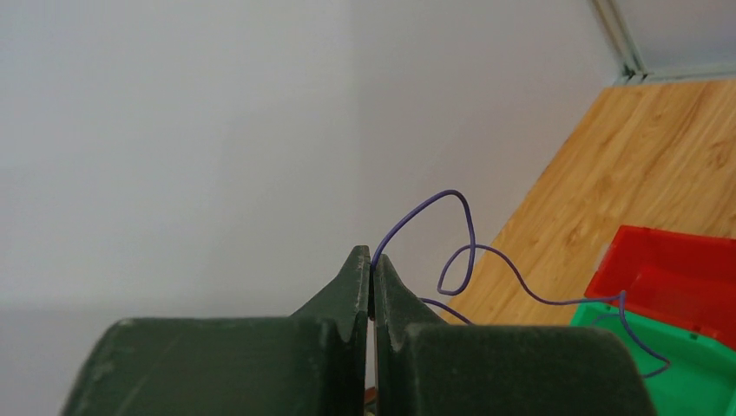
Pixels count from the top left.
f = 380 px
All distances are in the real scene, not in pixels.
A straight line from pixel x=212, y=227 to pixel x=458, y=156 would be 0.44 m long.
The Euclidean distance from pixel x=336, y=94 to pixel x=715, y=181 measures 0.58 m.
The straight-line distance between pixel x=461, y=154 and pixel x=591, y=272 is 0.29 m.
The distance from the camera to pixel x=458, y=156 is 0.69 m.
Looking at pixel x=174, y=55 and pixel x=715, y=181, the one further back is pixel x=715, y=181.
Pixel x=591, y=272 appears at a camera distance of 0.59 m.
Seen from the camera, pixel x=336, y=94 lies at a depth of 0.57 m.
